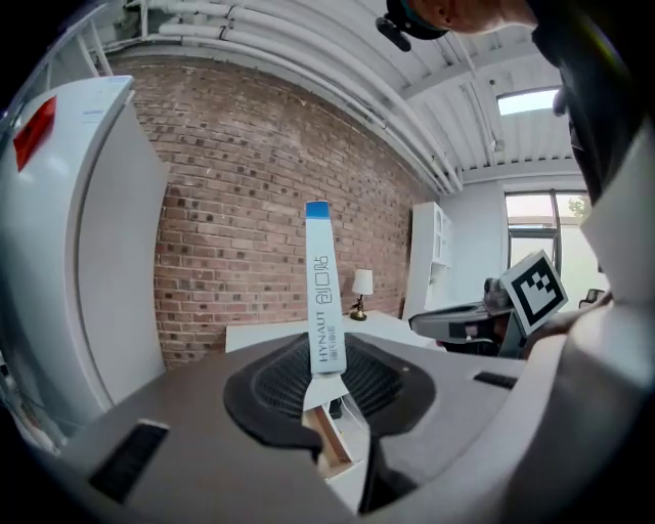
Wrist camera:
pixel 220,155 camera depth - 64.0 cm.
camera range to the small box located at 320,297 - 10.3 cm.
pixel 344,272 distance to camera - 120.2 cm.
closest between pixel 385,330 and pixel 393,182 - Pixel 385,330.
